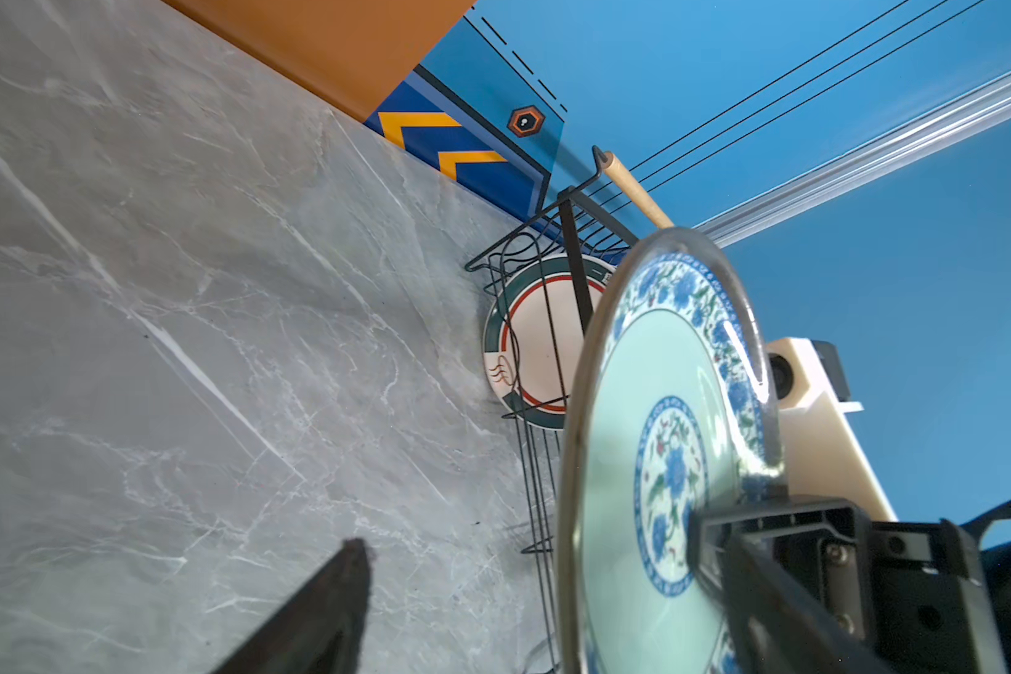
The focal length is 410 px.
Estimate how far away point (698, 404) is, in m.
0.166
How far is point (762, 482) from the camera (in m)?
0.176
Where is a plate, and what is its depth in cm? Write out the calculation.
Location: (528, 379)
Endpoints: (515, 412), (551, 256)
Size in pixels = √((551 - 515)² + (412 - 256)²) = 160 px
Actual size ≈ 16.8 cm
Depth = focal length · actual size / size in pixels = 410 · 16.8 / 160 = 43.0 cm
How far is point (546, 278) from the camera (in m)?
0.472
